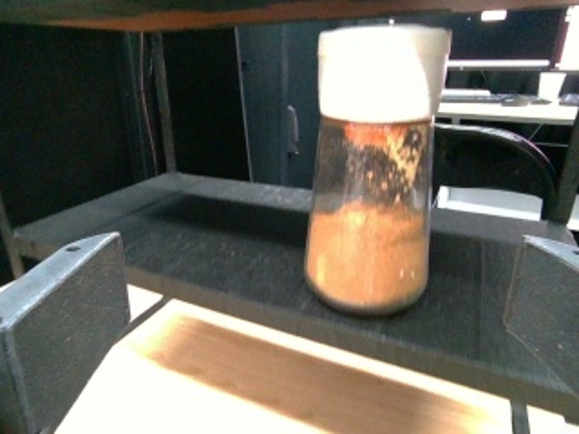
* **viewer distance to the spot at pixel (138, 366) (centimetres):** 39.3
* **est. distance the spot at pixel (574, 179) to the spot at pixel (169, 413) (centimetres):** 42.2
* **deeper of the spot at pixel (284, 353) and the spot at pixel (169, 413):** spot at pixel (284, 353)
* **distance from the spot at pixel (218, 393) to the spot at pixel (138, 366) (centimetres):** 9.2
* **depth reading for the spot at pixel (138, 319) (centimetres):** 46.4
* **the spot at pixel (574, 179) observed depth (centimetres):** 36.5
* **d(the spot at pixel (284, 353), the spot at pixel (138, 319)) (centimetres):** 18.4
